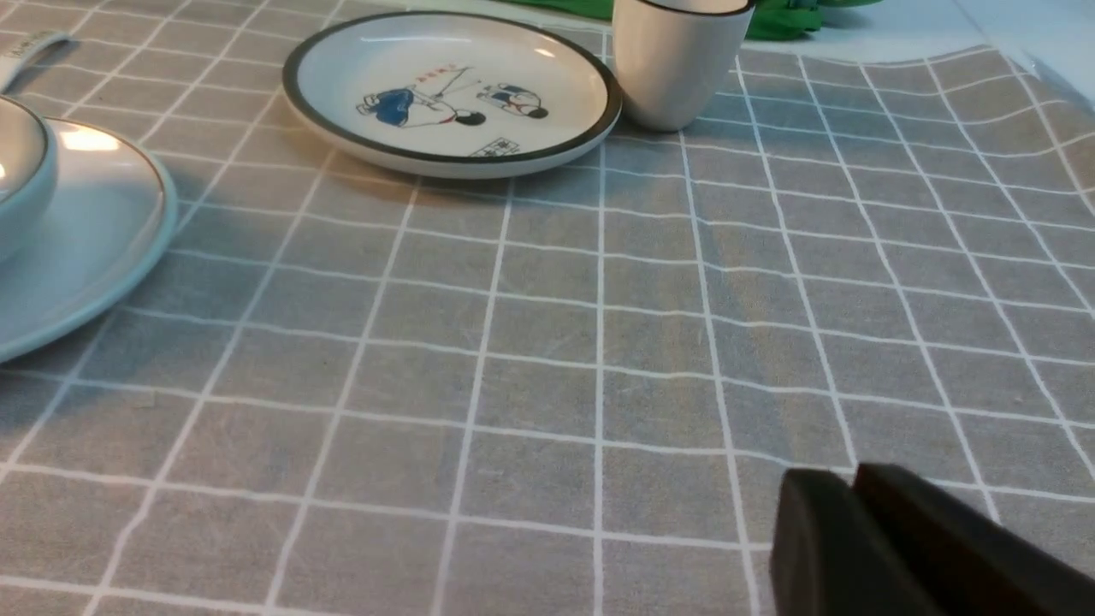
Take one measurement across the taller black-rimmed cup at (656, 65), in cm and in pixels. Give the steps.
Actual span ≈ 6.8 cm
Opposite edges: (615, 65), (733, 65)
Span in pixels = 733 − 615 = 118 px
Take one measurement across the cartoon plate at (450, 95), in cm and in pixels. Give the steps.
Actual span ≈ 18.5 cm
Opposite edges: (283, 80), (620, 110)
Span in pixels = √((620 − 283)² + (110 − 80)²) = 338 px
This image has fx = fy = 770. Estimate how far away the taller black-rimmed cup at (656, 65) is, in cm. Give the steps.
Distance = focal length × actual span / span in pixels = 770 × 6.8 / 118 = 44.4 cm
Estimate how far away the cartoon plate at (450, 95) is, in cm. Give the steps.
Distance = focal length × actual span / span in pixels = 770 × 18.5 / 338 = 42.1 cm
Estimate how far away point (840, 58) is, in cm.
59.7
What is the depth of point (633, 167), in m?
0.44
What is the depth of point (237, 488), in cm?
25.9
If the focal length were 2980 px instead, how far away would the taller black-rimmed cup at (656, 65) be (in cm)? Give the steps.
Distance = focal length × actual span / span in pixels = 2980 × 6.8 / 118 = 171.7 cm
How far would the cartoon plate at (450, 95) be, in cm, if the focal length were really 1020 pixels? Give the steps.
Distance = focal length × actual span / span in pixels = 1020 × 18.5 / 338 = 55.8 cm
